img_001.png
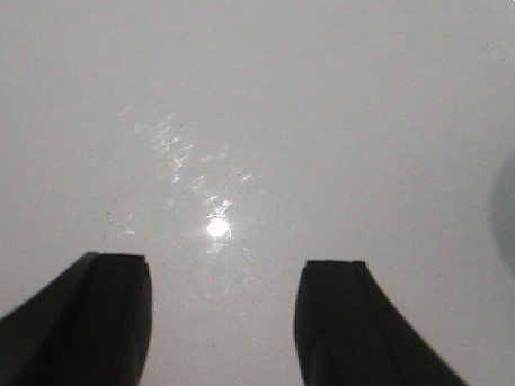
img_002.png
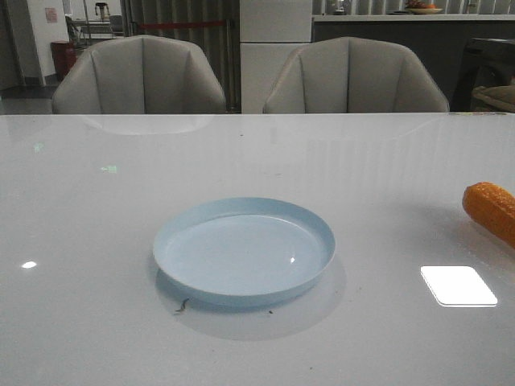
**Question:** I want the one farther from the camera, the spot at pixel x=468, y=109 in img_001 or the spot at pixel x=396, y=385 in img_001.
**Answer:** The spot at pixel x=468, y=109 in img_001.

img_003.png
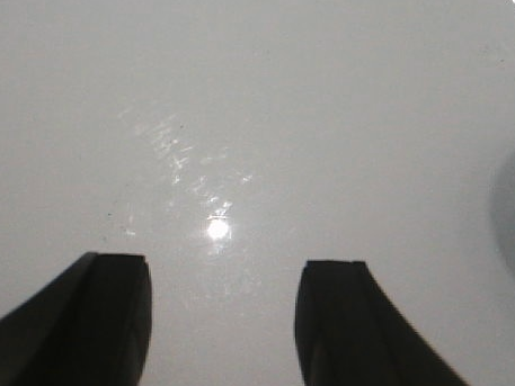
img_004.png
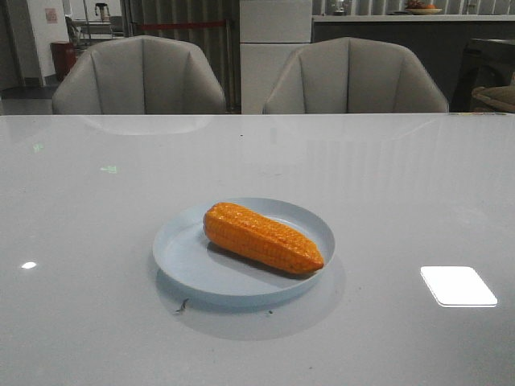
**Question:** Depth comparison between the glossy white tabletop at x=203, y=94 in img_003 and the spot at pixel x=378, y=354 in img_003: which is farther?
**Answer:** The glossy white tabletop at x=203, y=94 in img_003.

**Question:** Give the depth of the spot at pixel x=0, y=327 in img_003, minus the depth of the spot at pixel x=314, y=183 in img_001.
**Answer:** -0.337 m.

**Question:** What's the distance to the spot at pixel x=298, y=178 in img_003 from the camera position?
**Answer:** Around 0.427 m.

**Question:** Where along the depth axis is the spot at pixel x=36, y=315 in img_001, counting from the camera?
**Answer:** Around 0.087 m.

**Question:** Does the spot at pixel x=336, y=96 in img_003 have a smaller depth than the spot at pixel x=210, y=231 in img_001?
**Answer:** No.

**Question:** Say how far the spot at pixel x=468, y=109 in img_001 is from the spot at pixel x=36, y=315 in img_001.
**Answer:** Around 0.425 m.

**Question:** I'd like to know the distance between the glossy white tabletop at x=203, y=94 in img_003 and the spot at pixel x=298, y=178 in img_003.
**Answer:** Around 0.125 m.

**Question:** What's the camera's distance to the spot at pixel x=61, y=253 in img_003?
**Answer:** Around 0.404 m.

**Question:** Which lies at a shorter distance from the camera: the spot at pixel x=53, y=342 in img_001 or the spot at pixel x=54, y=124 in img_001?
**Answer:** The spot at pixel x=53, y=342 in img_001.

